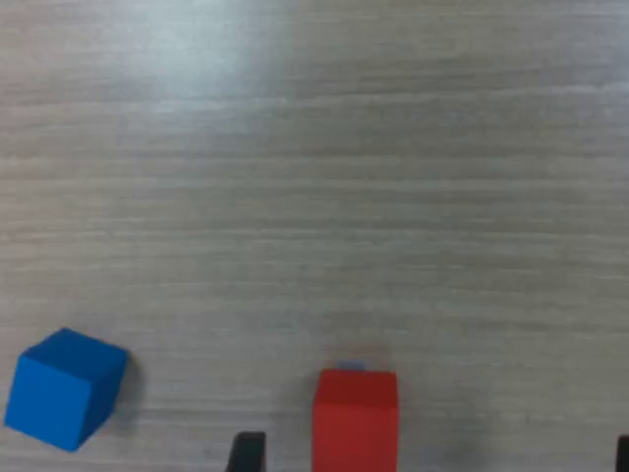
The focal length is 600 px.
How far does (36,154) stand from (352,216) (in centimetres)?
10.6

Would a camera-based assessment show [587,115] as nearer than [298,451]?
Yes

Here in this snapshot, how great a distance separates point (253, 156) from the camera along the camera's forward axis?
19.2 centimetres

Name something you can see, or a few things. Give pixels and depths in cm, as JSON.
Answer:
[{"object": "red cube", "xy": [356, 418], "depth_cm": 17.7}, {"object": "blue cube", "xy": [65, 388], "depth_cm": 18.5}]

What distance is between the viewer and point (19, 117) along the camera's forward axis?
0.198 meters

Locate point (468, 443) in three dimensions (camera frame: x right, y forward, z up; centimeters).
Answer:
(5.1, 20.2, -6.9)

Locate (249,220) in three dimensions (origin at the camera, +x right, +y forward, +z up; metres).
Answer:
(-0.021, 0.196, 0.006)

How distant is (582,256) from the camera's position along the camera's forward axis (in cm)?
18.6

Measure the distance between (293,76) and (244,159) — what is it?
3.0cm

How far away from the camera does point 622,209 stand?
0.599ft

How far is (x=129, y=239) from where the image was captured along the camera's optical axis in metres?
0.202

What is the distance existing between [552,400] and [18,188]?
0.189 metres

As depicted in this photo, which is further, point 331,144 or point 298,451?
point 298,451

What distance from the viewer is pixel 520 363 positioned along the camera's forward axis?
19.5 centimetres

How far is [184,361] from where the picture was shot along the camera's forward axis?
0.208 m

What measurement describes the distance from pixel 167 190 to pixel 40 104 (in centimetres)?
4.9

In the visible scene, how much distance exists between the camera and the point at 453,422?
201 mm
